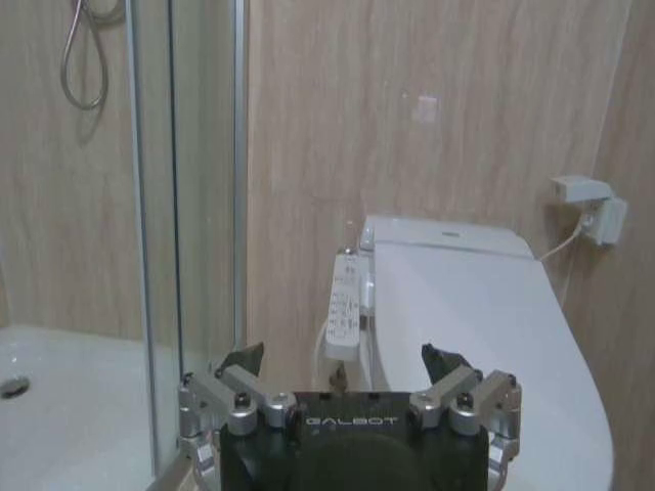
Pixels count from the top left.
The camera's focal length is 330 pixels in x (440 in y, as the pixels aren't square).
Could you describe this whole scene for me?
A robot gripper reaches into a bathroom with beige, wood-look walls. On the right is a white toilet with its lid closed and a control panel of buttons at its side, with a white electrical fitting on the wall nearby. On the left, behind clear glass, is a shower area with a white tray and a hanging metal hose.

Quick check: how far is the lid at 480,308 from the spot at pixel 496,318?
1.3 inches

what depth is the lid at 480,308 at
26.2 inches

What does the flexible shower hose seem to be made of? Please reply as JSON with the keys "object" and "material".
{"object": "shower hose", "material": "shiny metal"}

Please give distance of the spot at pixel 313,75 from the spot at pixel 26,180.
39.2 inches

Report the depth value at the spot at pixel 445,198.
42.2 inches

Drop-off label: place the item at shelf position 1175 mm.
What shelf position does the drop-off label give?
1175 mm

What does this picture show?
It shows a bathroom with a closed white toilet and a glass-fronted shower, seen from behind a black and silver robot gripper.

